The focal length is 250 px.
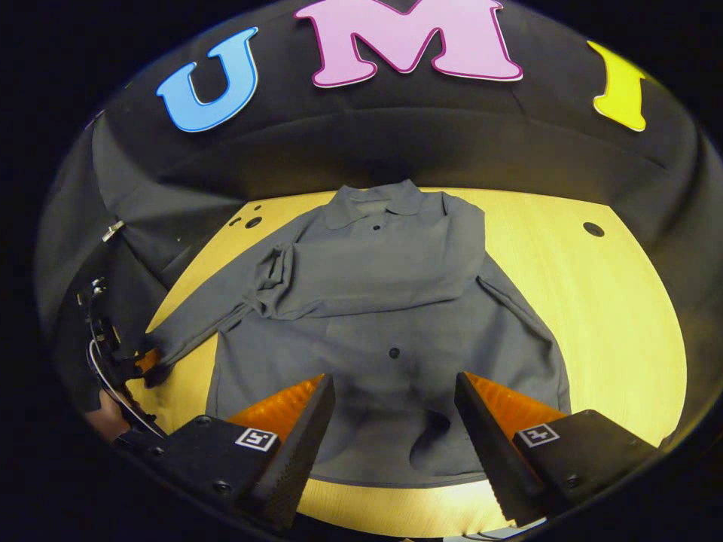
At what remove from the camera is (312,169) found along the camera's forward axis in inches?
21.47

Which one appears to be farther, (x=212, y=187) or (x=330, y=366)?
(x=212, y=187)

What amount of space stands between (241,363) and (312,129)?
0.494m

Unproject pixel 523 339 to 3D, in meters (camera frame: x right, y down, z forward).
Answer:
(0.194, 0.095, 0.234)

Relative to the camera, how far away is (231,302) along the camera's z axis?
381mm

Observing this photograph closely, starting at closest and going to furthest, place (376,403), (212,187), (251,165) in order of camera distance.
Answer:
(376,403), (251,165), (212,187)

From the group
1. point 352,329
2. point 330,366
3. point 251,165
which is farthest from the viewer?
point 251,165

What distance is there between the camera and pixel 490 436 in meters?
0.067

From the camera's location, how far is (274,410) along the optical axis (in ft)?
0.309

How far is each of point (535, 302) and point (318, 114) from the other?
0.527 metres

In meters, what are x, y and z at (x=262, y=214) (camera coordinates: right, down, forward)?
(-0.291, -0.184, 0.648)

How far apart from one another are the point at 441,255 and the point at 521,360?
210 millimetres

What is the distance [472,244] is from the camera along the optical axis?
0.345 metres

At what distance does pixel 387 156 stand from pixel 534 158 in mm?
326

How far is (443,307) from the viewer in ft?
0.997

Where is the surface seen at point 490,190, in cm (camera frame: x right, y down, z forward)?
(31.0, -22.7, 50.2)

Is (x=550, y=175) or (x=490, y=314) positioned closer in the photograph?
(x=490, y=314)

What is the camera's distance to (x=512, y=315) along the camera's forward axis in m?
0.260

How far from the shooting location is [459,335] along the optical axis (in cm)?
26.8

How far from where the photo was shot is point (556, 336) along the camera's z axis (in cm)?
22.8

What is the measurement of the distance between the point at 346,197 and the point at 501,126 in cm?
38.5

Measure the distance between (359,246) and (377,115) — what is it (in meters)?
0.288

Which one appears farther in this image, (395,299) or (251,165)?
(251,165)
